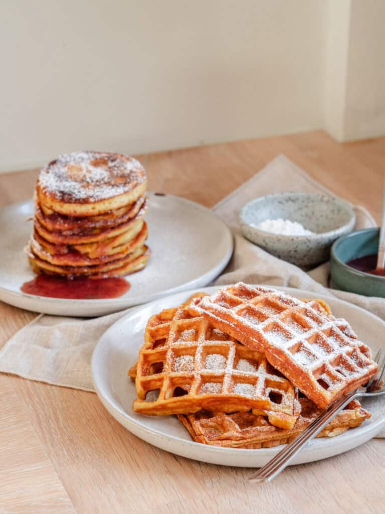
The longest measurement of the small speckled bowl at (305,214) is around 11.6 cm.
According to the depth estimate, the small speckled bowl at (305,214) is 115.9 cm from the camera.
